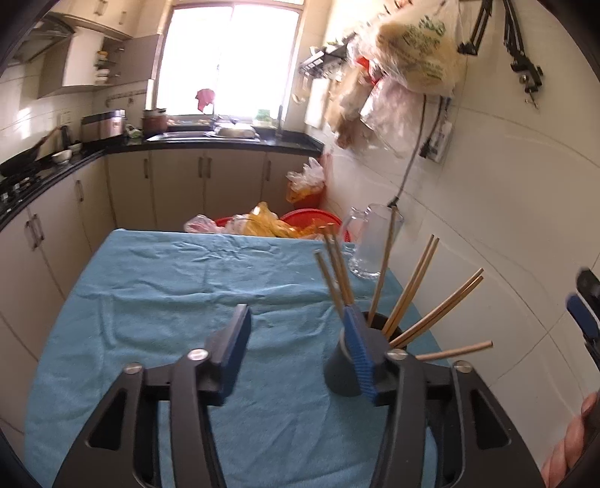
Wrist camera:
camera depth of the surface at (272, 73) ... 1463 millimetres
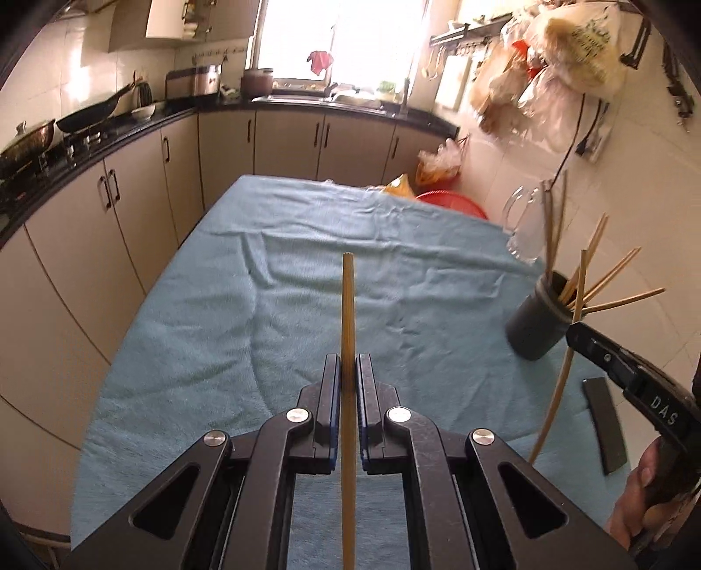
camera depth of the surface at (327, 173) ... 1395 millimetres
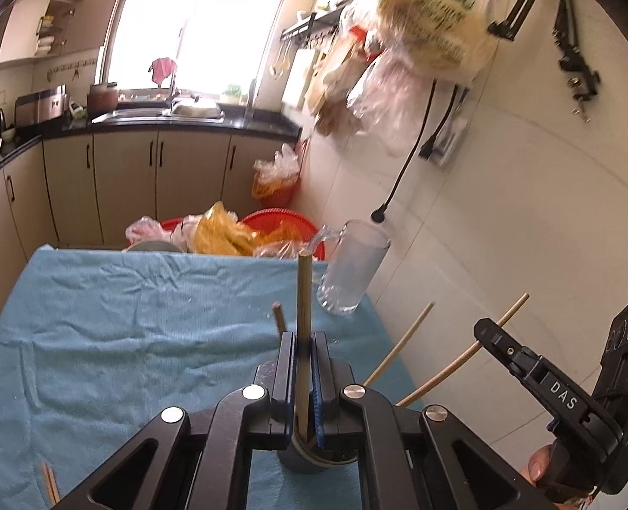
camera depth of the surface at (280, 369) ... 90 millimetres
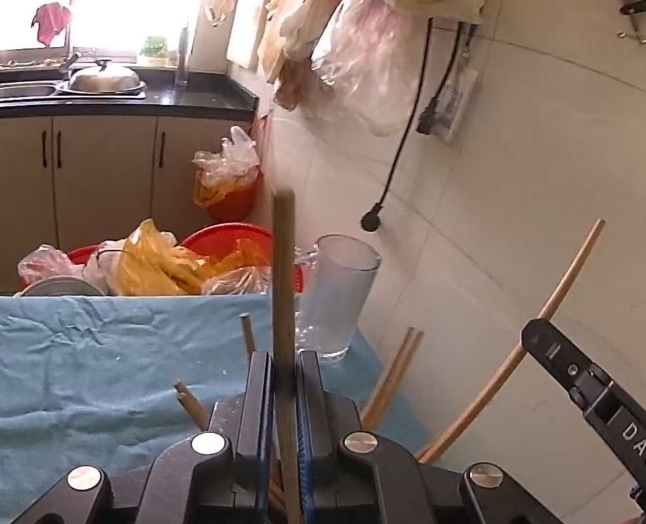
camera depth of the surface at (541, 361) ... 175 millimetres
